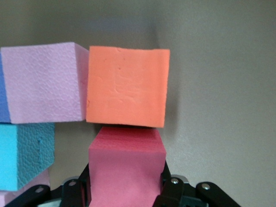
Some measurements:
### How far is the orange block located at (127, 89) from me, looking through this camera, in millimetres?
126 mm

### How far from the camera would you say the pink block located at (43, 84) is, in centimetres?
12.5 cm

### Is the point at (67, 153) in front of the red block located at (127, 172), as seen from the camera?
no

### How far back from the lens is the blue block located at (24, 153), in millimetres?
149 mm

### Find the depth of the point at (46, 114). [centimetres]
12.7 cm

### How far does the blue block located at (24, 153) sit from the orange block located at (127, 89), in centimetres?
11.2 cm

